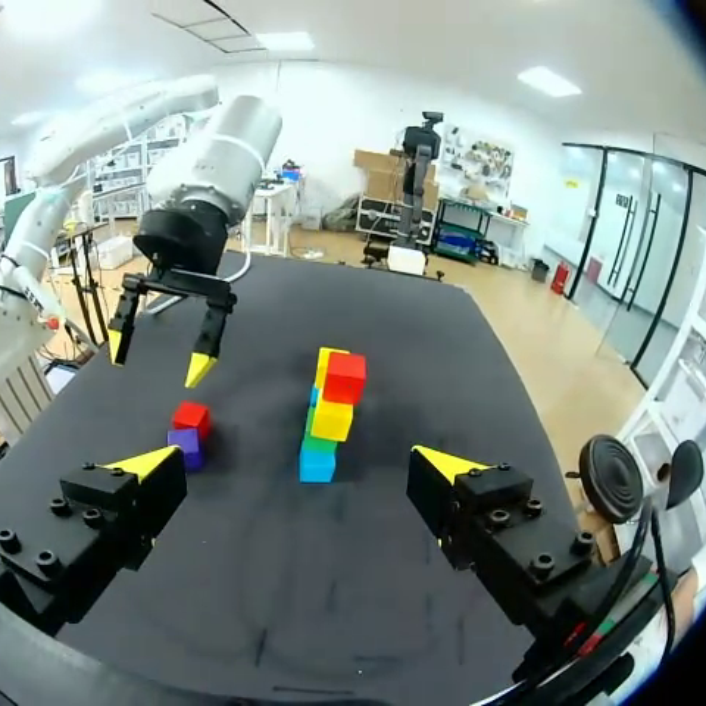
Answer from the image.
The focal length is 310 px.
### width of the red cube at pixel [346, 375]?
31mm

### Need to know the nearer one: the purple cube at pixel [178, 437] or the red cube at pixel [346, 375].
the red cube

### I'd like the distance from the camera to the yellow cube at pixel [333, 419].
243mm

